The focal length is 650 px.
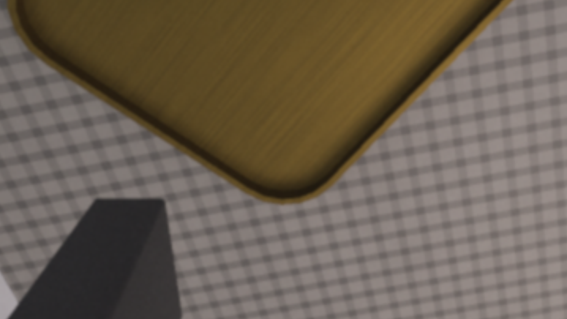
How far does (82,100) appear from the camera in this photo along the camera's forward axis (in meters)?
0.39

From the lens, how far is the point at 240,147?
0.40 metres

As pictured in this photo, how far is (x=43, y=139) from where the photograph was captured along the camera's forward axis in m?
0.41

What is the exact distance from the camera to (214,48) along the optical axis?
0.37m

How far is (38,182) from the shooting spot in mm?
425

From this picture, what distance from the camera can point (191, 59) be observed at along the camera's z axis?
0.37 m

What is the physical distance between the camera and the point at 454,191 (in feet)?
1.35

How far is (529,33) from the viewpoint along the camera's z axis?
354 mm

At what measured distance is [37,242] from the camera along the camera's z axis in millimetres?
449
